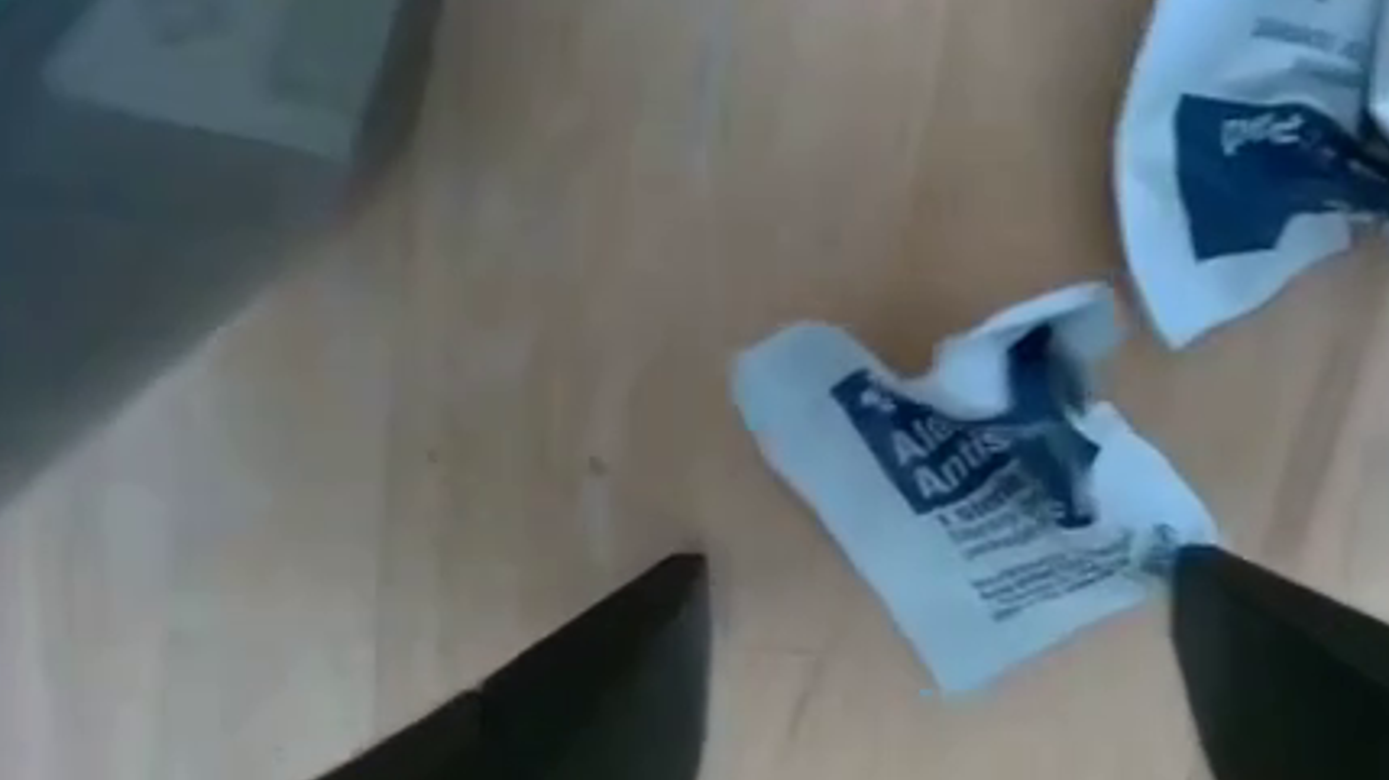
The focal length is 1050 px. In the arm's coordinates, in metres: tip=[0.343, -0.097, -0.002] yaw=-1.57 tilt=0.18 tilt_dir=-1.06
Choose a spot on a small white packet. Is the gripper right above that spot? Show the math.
Small white packet: pixel (1005, 506)
Spot straight below the gripper: (934, 584)
Gap right in the image ≈ 0.007 m
Gap up in the image ≈ 0.009 m
Image right, in the arm's axes = (cos(yaw), sin(yaw)) = (cos(-1.57), sin(-1.57)) = (0.001, -1.000)
Image up, in the arm's axes = (-sin(yaw), cos(yaw)) = (1.000, 0.001)
Move = gap right * image right + gap up * image up = 0.007 * (0.001, -1.000) + 0.009 * (1.000, 0.001) = (0.009, -0.007) m
New position = tip + move = (0.343, -0.097) + (0.009, -0.007) = (0.352, -0.104) m
Length of the move = sqrt(0.009^2 + (-0.007)^2) = 0.011 m
Lined up (within 0.02 m)? 0.011 < 0.02, so yes
